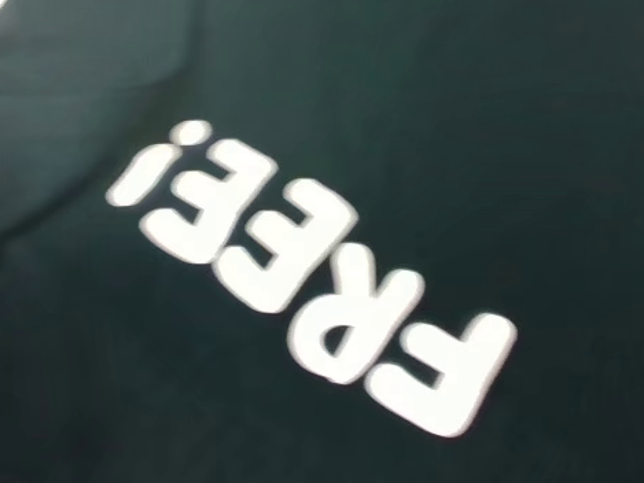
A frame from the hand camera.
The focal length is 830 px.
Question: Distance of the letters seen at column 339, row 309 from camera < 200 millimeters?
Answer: no

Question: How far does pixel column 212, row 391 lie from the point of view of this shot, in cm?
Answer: 31 centimeters

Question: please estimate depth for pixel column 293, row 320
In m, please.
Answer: 0.31 meters

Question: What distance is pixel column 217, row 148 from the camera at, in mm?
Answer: 353 millimeters

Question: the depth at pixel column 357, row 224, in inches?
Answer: 13 inches

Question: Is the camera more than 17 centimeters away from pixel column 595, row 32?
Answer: yes

